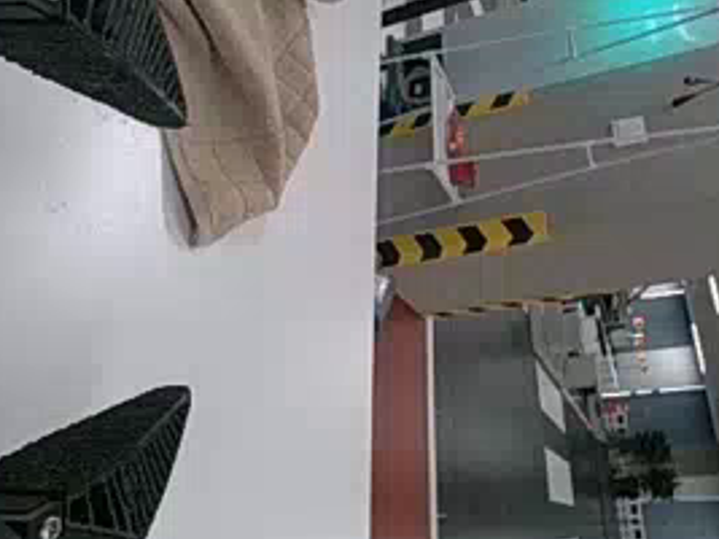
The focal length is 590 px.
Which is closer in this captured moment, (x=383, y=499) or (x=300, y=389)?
(x=300, y=389)

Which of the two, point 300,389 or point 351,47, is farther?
point 351,47

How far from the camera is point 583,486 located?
8.633 m

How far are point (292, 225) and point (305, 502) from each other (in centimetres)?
20.4

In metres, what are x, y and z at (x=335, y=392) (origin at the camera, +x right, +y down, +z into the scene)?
(-0.018, 0.099, 0.478)

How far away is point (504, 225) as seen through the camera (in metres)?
2.310

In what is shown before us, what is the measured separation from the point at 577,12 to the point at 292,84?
257.5 centimetres

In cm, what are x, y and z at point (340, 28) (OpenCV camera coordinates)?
(-1.9, -25.2, 60.8)

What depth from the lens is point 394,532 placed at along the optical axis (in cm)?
248.0

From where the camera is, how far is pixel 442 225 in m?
2.427

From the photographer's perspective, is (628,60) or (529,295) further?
(529,295)

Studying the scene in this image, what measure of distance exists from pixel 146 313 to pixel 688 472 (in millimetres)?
13938

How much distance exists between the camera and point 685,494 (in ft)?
37.859

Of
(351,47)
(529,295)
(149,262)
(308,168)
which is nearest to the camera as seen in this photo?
(149,262)

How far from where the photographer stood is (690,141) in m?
2.081

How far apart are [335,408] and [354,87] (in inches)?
13.09

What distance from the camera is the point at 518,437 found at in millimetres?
5043

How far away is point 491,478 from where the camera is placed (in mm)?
4011

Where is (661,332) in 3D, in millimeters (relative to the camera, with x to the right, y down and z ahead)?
(6363, 1341, 11814)

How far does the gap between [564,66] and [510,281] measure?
99.2 centimetres

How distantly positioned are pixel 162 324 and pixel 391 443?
239.2cm

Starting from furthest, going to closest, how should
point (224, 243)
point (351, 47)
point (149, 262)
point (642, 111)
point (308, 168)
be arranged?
point (642, 111)
point (351, 47)
point (308, 168)
point (224, 243)
point (149, 262)

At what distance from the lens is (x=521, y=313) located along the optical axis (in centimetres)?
629.5
